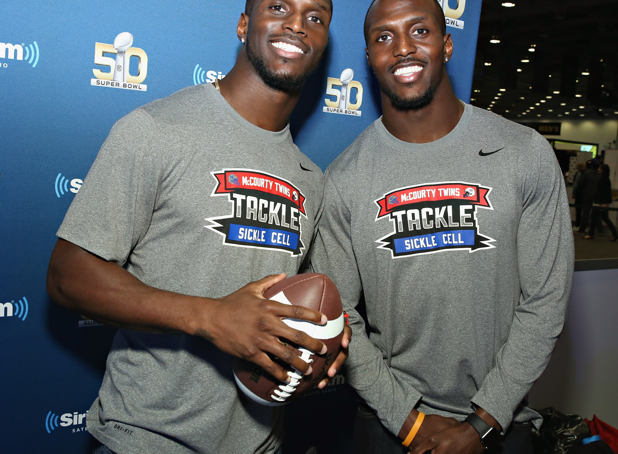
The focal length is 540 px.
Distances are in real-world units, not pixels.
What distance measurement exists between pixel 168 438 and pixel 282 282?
18.5 inches

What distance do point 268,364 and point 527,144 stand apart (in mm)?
966

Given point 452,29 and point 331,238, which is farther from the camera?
point 452,29

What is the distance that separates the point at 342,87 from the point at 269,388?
1.25 metres

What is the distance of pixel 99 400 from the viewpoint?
1.40 meters

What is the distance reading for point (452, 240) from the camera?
146 cm

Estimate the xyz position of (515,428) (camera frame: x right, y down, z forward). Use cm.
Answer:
(59, 58, 149)

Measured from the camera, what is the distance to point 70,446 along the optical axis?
5.82 ft

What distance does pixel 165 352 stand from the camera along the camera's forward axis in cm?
132

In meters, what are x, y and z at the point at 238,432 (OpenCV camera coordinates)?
(-0.18, 0.52, 1.37)

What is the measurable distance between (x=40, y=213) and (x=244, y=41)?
792 mm

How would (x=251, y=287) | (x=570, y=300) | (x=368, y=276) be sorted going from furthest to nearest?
(x=570, y=300) → (x=368, y=276) → (x=251, y=287)

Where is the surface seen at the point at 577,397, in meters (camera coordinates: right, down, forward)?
(1.50, 0.95, 2.89)

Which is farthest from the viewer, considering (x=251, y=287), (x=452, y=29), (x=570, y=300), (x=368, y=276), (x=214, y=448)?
(x=570, y=300)

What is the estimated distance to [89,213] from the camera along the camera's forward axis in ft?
3.93

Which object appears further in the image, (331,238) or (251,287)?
(331,238)

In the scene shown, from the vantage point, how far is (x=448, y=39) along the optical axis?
165 cm

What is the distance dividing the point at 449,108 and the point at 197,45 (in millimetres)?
852

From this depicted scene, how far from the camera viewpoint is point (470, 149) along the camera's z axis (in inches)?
60.1

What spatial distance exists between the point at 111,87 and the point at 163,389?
3.11 ft

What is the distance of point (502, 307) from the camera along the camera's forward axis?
4.83ft

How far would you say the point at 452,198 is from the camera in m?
1.48

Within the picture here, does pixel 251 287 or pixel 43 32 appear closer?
pixel 251 287
